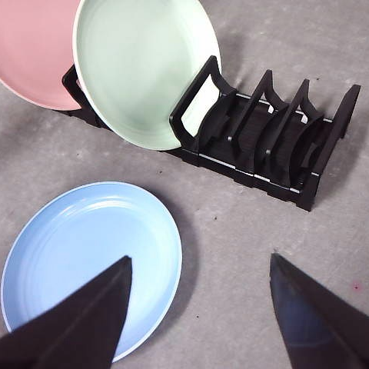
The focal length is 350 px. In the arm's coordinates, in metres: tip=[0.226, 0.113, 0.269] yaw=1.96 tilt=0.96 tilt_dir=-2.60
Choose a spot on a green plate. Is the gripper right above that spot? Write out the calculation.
Green plate: at (143, 69)
Going straight down, the gripper lands at: (252, 355)
Offset right in the picture ≈ -0.096 m
Offset up in the picture ≈ 0.290 m
Picture right, in the arm's axes = (cos(yaw), sin(yaw)) = (cos(1.96), sin(1.96)) = (-0.379, 0.925)
Picture up, in the arm's axes = (-sin(yaw), cos(yaw)) = (-0.925, -0.379)
Move = offset right * picture right + offset up * picture up = -0.096 * (-0.379, 0.925) + 0.290 * (-0.925, -0.379) = (-0.232, -0.199) m
Goal = tip + move = (0.226, 0.113) + (-0.232, -0.199) = (-0.006, -0.086) m
Distance to move = sqrt((-0.232)^2 + (-0.199)^2) = 0.306 m
Lined up (within 0.02 m)? 0.306 >= 0.02, so no
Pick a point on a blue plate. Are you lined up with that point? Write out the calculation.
Blue plate: at (93, 254)
Going straight down, the gripper lands at: (252, 355)
Offset right in the picture ≈ -0.169 m
Offset up in the picture ≈ 0.104 m
Picture right, in the arm's axes = (cos(yaw), sin(yaw)) = (cos(1.96), sin(1.96)) = (-0.379, 0.925)
Picture up, in the arm's axes = (-sin(yaw), cos(yaw)) = (-0.925, -0.379)
Move = offset right * picture right + offset up * picture up = -0.169 * (-0.379, 0.925) + 0.104 * (-0.925, -0.379) = (-0.032, -0.196) m
Goal = tip + move = (0.226, 0.113) + (-0.032, -0.196) = (0.194, -0.083) m
Distance to move = sqrt((-0.032)^2 + (-0.196)^2) = 0.199 m
Lined up (within 0.02 m)? 0.199 >= 0.02, so no
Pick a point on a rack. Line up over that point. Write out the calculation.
Rack: at (254, 138)
Going straight down, the gripper lands at: (252, 355)
Offset right in the picture ≈ 0.023 m
Offset up in the picture ≈ 0.228 m
Picture right, in the arm's axes = (cos(yaw), sin(yaw)) = (cos(1.96), sin(1.96)) = (-0.379, 0.925)
Picture up, in the arm's axes = (-sin(yaw), cos(yaw)) = (-0.925, -0.379)
Move = offset right * picture right + offset up * picture up = 0.023 * (-0.379, 0.925) + 0.228 * (-0.925, -0.379) = (-0.220, -0.065) m
Goal = tip + move = (0.226, 0.113) + (-0.220, -0.065) = (0.006, 0.048) m
Distance to move = sqrt((-0.220)^2 + (-0.065)^2) = 0.229 m
Lined up before the move (within 0.02 m)? 0.229 >= 0.02, so no
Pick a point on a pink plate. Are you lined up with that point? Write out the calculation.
Pink plate: at (17, 46)
Going straight down, the gripper lands at: (252, 355)
Offset right in the picture ≈ -0.260 m
Offset up in the picture ≈ 0.343 m
Picture right, in the arm's axes = (cos(yaw), sin(yaw)) = (cos(1.96), sin(1.96)) = (-0.379, 0.925)
Picture up, in the arm's axes = (-sin(yaw), cos(yaw)) = (-0.925, -0.379)
Move = offset right * picture right + offset up * picture up = -0.260 * (-0.379, 0.925) + 0.343 * (-0.925, -0.379) = (-0.219, -0.370) m
Goal = tip + move = (0.226, 0.113) + (-0.219, -0.370) = (0.007, -0.257) m
Distance to move = sqrt((-0.219)^2 + (-0.370)^2) = 0.430 m
Lined up (within 0.02 m)? 0.430 >= 0.02, so no
